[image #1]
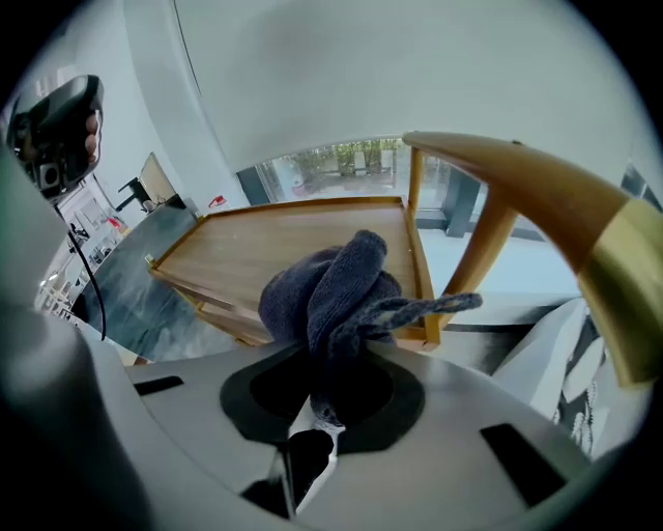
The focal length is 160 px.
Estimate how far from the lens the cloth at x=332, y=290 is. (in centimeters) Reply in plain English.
It's roughly 9.2 centimetres from the lens.

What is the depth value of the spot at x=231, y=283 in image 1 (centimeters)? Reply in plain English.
Close to 23.0 centimetres.

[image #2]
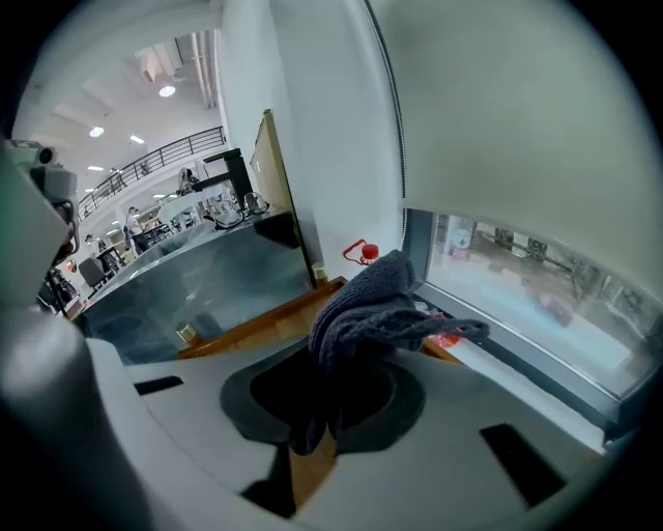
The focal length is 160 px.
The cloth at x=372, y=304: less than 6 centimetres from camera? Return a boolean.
False

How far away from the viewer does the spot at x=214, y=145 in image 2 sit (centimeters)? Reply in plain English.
It's about 447.0 centimetres away.

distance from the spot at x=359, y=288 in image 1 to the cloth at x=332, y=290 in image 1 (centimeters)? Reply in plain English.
approx 1.6 centimetres

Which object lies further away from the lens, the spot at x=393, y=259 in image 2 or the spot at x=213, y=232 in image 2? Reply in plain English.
The spot at x=213, y=232 in image 2, by depth.

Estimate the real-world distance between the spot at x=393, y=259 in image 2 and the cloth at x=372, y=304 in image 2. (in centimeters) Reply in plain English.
Around 3.1 centimetres, point to point.

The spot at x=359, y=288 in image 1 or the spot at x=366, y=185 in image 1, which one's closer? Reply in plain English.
The closer one is the spot at x=359, y=288 in image 1.

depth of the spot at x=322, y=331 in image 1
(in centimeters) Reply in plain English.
Approximately 8.5 centimetres.

